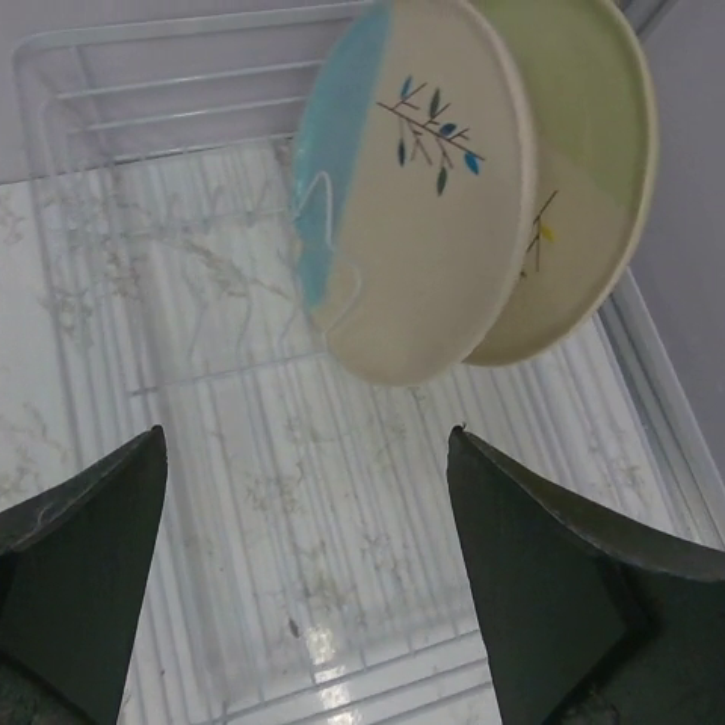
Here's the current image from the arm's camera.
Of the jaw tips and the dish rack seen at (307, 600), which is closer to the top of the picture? the jaw tips
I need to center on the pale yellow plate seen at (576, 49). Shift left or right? right
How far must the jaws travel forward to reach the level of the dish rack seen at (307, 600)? 44 millimetres
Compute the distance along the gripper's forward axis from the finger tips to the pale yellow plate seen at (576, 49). 205 millimetres
